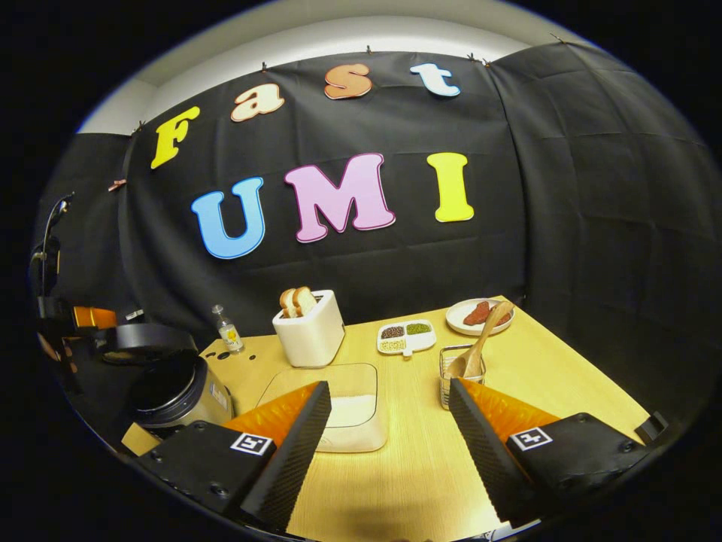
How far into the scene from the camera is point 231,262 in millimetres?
825

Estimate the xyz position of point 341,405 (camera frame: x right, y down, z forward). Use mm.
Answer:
(-45, 298, 407)

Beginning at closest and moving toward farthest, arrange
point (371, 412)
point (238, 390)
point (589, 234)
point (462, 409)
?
point (462, 409) → point (371, 412) → point (238, 390) → point (589, 234)

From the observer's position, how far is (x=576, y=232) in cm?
67.5

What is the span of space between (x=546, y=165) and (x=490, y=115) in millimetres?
378

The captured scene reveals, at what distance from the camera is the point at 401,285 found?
2.917ft

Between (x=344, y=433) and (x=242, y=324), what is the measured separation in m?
0.762

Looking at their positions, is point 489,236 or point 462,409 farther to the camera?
point 489,236

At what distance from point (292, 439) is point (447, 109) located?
1177 millimetres

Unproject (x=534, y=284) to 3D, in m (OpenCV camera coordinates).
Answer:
(0.787, 0.065, 0.897)

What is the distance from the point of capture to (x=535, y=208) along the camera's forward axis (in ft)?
2.735

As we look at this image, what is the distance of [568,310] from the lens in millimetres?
738

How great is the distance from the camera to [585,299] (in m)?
0.661

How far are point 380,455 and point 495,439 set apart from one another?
0.335 meters

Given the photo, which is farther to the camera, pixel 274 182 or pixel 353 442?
pixel 274 182

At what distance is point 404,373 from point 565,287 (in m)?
0.830

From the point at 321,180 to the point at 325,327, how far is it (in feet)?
1.821

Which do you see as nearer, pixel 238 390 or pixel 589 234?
pixel 238 390

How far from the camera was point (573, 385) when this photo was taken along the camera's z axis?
0.271 metres

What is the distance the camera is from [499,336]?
528 millimetres

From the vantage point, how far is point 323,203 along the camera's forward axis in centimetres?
80.5

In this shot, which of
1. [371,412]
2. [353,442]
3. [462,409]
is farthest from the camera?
[371,412]

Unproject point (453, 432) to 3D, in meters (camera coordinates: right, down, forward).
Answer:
(0.142, 0.299, 0.288)
